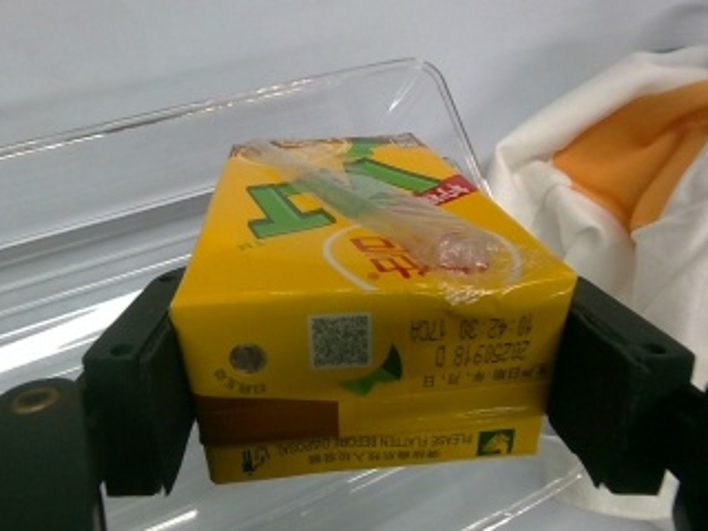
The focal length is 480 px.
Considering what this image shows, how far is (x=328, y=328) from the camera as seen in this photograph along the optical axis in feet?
0.243

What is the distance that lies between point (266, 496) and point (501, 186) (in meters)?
0.179

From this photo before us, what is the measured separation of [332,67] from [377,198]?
0.579ft

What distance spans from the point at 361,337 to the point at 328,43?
224mm

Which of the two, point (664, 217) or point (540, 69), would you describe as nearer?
point (664, 217)

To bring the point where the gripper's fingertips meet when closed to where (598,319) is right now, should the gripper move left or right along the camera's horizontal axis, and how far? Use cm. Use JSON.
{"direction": "right", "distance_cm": 3.7}

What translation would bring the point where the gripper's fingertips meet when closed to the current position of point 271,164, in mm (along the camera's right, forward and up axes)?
(-26, 26, 37)

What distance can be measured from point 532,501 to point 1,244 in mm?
279

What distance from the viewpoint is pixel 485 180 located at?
26.4 centimetres

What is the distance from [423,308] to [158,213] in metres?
0.179

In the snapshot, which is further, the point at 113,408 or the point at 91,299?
the point at 91,299

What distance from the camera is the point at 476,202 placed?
10.3 centimetres

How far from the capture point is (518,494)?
0.245 meters

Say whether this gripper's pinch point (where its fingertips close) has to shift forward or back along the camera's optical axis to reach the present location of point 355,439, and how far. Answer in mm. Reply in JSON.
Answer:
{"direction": "back", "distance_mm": 31}

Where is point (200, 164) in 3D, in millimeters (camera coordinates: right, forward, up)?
(-75, 228, 49)

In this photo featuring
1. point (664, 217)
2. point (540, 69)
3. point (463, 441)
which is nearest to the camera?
point (463, 441)

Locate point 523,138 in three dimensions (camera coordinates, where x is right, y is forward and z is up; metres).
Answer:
(0.081, 0.236, 0.061)

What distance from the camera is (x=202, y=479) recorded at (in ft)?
0.670

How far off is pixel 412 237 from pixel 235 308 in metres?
0.035

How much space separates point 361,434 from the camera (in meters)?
0.083

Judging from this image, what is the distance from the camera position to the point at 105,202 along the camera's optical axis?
0.698ft

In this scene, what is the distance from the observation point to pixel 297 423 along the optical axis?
8.0 centimetres

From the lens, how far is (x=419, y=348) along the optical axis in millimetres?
77

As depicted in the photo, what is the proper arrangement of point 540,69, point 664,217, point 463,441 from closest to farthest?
point 463,441, point 664,217, point 540,69

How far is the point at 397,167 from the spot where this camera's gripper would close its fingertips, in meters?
0.041

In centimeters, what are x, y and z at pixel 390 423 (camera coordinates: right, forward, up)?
(0.6, 8.2, -2.7)
